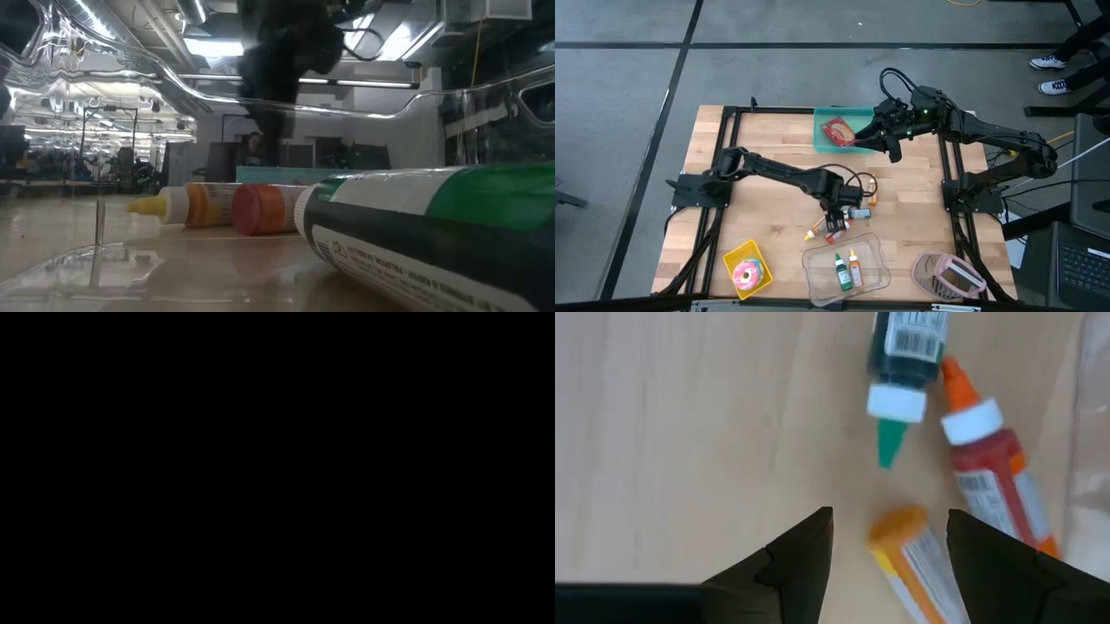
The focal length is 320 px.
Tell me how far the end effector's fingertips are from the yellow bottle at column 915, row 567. Approximately 5.8 cm.
